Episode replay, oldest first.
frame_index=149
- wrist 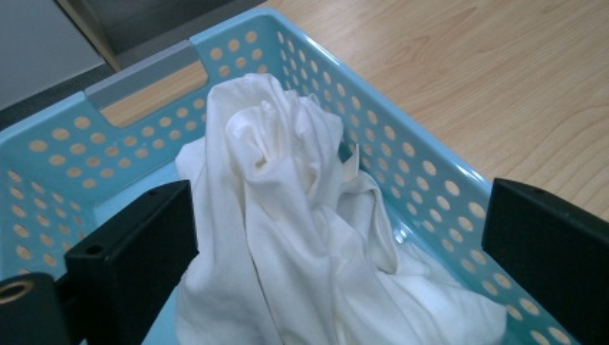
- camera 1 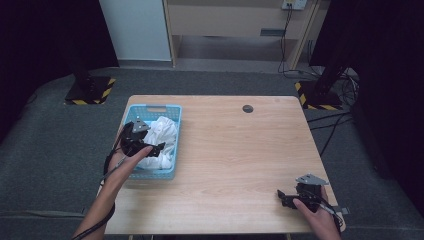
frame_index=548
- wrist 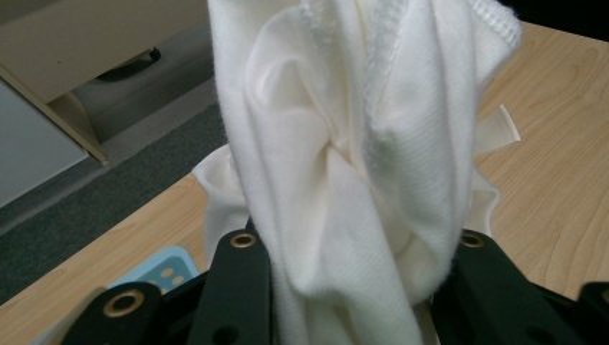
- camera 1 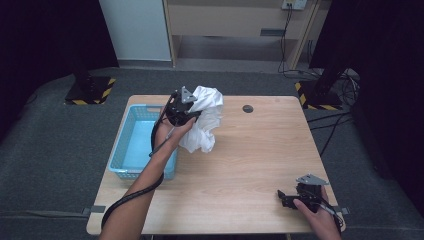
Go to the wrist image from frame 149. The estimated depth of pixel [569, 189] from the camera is 8.5 inches.
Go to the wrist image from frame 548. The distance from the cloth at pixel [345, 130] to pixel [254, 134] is 0.9 inches.
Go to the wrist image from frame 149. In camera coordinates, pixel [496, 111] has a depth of 10.2 inches.
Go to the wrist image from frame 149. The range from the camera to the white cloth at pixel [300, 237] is 5.5 inches.
